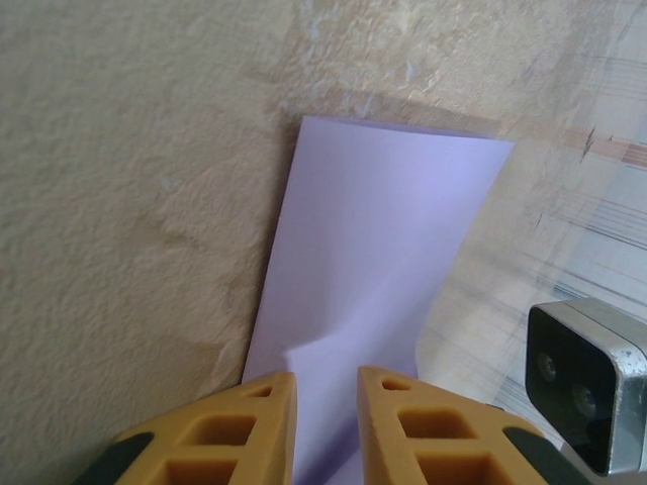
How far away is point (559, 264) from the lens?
488 millimetres

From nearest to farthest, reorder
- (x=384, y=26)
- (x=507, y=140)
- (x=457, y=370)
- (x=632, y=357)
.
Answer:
(x=384, y=26), (x=632, y=357), (x=507, y=140), (x=457, y=370)

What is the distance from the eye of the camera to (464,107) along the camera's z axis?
10.6 centimetres

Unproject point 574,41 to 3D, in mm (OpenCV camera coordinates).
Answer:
(101, -79, 155)

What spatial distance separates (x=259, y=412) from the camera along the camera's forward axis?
7.0 cm

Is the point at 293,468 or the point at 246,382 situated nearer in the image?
the point at 246,382

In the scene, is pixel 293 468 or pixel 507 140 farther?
pixel 507 140

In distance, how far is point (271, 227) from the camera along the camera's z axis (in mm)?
70

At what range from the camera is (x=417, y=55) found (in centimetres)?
8.0

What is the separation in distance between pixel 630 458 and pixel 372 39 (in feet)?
0.432

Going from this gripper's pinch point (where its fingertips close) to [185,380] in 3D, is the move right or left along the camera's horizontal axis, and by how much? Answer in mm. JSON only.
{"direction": "left", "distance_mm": 25}

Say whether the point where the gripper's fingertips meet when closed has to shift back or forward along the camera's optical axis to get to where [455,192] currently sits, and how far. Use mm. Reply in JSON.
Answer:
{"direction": "forward", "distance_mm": 21}

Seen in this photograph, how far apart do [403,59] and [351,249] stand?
40 mm

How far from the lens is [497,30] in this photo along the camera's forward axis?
0.102 m

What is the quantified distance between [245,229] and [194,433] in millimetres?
37

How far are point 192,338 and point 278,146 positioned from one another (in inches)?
1.40

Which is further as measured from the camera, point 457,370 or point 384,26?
point 457,370

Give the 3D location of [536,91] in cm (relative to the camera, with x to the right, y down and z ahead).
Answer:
(8.1, -5.5, 14.6)

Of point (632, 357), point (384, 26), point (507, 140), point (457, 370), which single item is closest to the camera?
point (384, 26)

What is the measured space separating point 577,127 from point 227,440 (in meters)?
0.251

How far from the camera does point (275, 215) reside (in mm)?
69

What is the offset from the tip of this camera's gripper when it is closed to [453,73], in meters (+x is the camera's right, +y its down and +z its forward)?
(0.031, -0.074, 0.000)

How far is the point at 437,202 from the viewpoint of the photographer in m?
0.108

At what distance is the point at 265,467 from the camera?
0.055 metres

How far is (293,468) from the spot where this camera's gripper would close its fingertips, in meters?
0.040

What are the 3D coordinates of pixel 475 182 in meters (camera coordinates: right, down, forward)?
(0.049, -0.018, 0.124)

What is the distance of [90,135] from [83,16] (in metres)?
0.011
